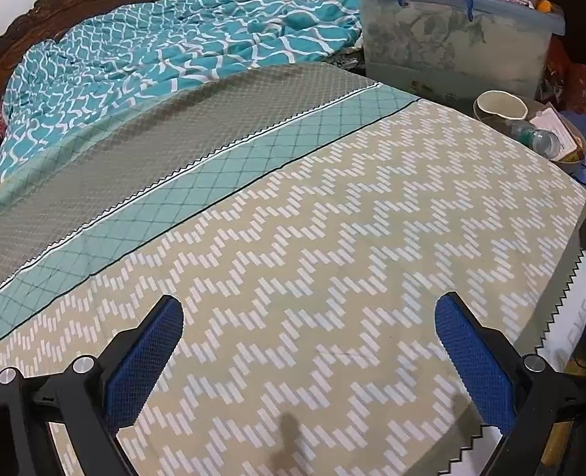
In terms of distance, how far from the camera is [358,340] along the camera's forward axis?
7.79 inches

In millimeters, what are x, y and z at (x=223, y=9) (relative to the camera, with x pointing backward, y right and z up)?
(-1141, -334, 1024)

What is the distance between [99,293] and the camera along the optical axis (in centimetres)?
24.5

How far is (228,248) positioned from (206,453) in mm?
164

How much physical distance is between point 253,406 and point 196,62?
73.2 cm

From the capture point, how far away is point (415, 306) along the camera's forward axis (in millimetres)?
207

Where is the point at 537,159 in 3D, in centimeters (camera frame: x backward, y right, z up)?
(-28.6, 29.1, 8.8)

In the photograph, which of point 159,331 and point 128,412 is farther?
point 159,331

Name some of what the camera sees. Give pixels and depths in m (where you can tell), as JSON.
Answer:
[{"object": "wooden headboard", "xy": [61, 5]}, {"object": "rumpled teal blanket", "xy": [175, 53]}, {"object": "bed", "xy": [345, 227], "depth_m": 0.263}]

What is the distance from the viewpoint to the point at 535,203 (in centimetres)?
25.2

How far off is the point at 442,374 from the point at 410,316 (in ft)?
0.157

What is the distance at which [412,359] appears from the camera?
18.3 cm

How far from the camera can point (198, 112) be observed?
1.555 feet

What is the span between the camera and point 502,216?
247mm

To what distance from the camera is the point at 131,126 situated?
47.4cm

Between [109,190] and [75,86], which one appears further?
[75,86]

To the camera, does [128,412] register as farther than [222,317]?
No

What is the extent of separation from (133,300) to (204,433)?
0.125 metres
